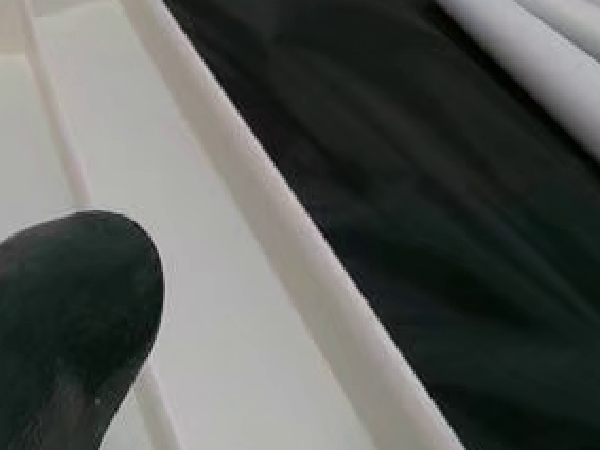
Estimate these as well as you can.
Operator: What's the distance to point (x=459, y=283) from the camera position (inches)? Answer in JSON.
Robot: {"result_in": 10.1}
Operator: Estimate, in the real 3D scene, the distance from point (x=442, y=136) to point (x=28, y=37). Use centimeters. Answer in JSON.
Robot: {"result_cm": 17.2}
